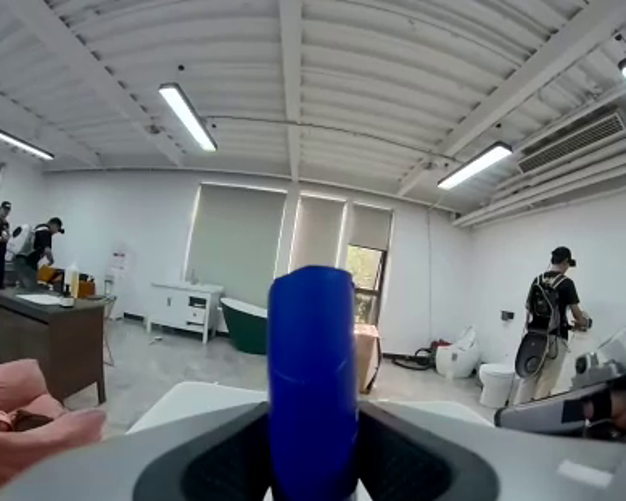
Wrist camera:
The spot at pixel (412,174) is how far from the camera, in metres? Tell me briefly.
Looks like 3.42 metres.

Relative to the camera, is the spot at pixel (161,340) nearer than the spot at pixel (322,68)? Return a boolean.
False

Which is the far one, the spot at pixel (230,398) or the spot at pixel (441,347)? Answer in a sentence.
That would be the spot at pixel (441,347).

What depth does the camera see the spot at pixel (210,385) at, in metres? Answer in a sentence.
I'd say 0.99 metres.

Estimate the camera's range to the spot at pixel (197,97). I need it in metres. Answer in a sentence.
It's 2.41 metres away.

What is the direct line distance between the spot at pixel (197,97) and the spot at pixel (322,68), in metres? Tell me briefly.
1.43 metres or so.

